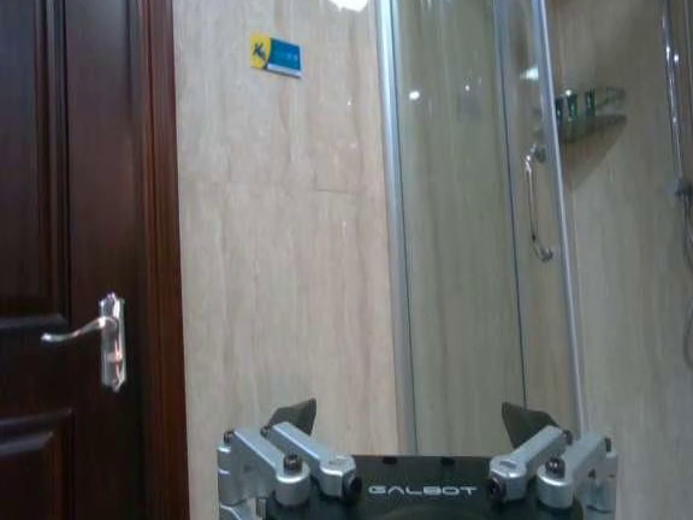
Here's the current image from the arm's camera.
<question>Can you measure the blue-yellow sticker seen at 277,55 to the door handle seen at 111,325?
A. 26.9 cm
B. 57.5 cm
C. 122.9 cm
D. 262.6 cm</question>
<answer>B</answer>
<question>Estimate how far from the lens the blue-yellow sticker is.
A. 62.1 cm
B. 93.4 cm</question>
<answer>B</answer>
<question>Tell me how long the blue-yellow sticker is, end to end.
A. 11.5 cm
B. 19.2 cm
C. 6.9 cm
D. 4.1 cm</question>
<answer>A</answer>
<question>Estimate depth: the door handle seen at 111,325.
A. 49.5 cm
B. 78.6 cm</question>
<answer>B</answer>
